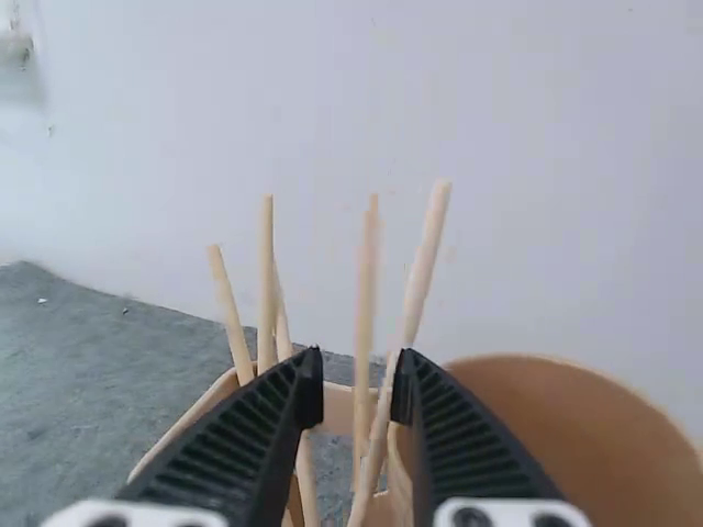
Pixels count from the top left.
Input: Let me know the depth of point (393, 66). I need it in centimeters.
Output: About 36.1 centimeters from the camera.
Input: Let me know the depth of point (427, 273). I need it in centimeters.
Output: About 41.8 centimeters from the camera.
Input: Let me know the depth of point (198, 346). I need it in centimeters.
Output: About 48.4 centimeters from the camera.
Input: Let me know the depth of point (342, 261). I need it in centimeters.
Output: About 44.9 centimeters from the camera.
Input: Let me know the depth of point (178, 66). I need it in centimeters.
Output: About 43.2 centimeters from the camera.
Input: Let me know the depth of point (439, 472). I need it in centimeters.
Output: About 8.5 centimeters from the camera.
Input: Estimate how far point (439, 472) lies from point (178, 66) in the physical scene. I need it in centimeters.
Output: About 44.0 centimeters apart.
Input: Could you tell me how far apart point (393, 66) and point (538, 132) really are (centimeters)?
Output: They're about 11.4 centimeters apart.
